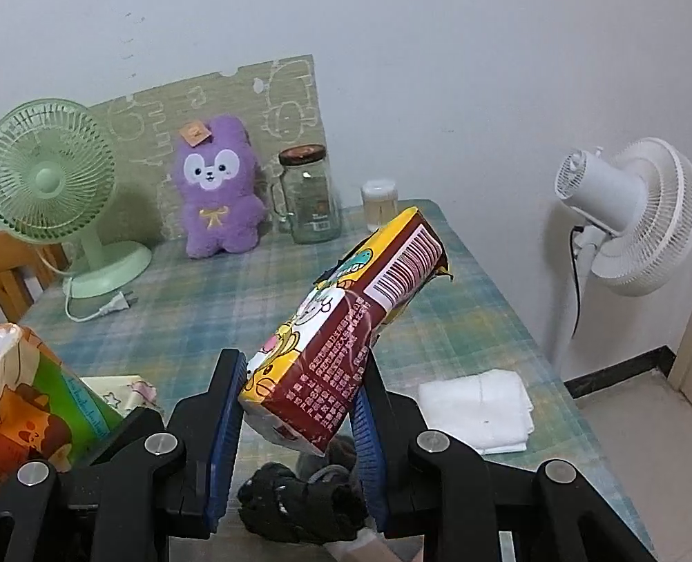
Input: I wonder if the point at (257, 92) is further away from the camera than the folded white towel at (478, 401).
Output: Yes
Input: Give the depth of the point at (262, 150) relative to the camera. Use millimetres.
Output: Around 700 mm
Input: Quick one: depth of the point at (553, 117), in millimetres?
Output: Around 723 mm
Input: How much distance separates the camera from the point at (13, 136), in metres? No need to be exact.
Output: Around 0.42 m
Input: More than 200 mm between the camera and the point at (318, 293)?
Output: No
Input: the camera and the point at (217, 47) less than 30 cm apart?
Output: No
